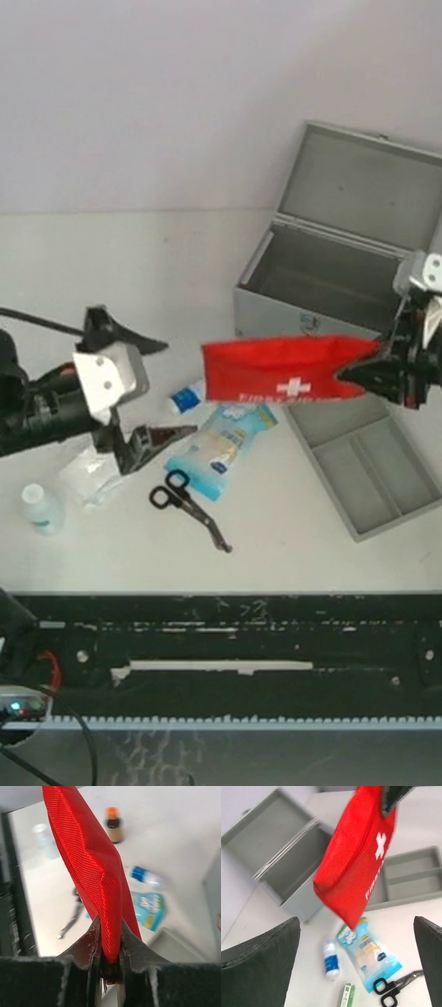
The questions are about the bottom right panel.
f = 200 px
<question>Tell me the sideways offset of the small green box located at [347, 995] relative to the end effector.</question>
<answer>Left 2.4 cm.</answer>
<question>How much more forward travel do the fingers need to be level with the scissors located at [390, 988]?</question>
<answer>~3.7 cm.</answer>
<question>Align with the scissors located at [390, 988]: left or right?</question>
<answer>Right.</answer>
<question>How far is the small green box located at [347, 995] in front of your fingers, counting only the gripper's forward direction?</question>
<answer>~2.4 cm.</answer>
